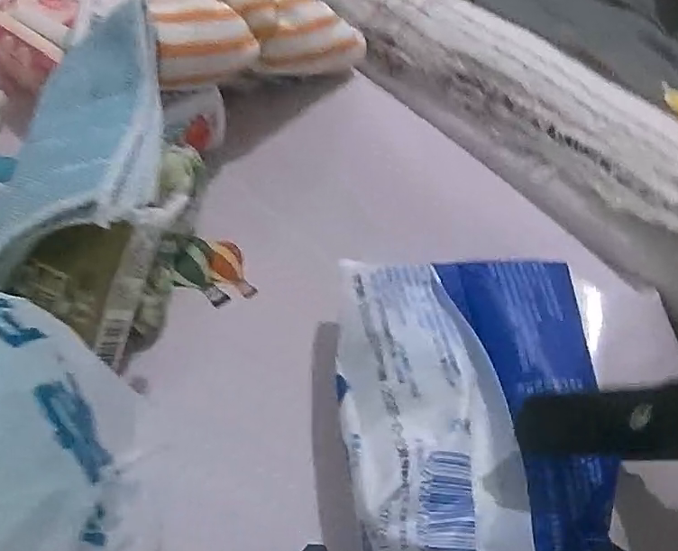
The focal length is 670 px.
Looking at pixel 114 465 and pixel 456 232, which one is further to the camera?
pixel 456 232

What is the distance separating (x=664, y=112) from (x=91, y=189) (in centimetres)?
29.2

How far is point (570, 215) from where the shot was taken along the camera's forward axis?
32.1 centimetres

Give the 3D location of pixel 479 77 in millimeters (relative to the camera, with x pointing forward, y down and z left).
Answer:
(357, -112, -73)

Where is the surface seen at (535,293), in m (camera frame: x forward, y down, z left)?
(0.222, 0.005, -0.066)

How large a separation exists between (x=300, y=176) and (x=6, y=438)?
22.0 centimetres

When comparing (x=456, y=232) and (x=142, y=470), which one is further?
(x=456, y=232)

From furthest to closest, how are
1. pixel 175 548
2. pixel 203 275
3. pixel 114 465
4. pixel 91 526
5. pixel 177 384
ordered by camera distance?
pixel 203 275 → pixel 177 384 → pixel 175 548 → pixel 114 465 → pixel 91 526

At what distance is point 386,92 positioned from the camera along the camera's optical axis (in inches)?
15.57

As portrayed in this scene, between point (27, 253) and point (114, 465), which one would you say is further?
point (27, 253)

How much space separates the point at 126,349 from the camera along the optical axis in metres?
0.274

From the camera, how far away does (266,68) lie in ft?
1.096

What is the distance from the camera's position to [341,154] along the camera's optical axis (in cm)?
34.4

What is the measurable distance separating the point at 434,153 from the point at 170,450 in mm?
196

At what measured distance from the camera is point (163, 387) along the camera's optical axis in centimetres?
26.3

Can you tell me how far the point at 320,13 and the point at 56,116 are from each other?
0.145 m

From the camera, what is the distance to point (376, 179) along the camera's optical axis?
1.092 feet

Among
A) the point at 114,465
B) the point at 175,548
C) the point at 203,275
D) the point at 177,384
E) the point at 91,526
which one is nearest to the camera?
the point at 91,526

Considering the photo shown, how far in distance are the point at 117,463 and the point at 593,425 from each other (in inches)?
5.33

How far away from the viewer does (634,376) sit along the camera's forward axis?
0.264 m

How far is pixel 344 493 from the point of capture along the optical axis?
0.761 feet

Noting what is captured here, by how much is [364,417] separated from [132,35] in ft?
0.639

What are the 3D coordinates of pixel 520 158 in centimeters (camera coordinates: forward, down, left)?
(33.9, -6.3, -9.2)
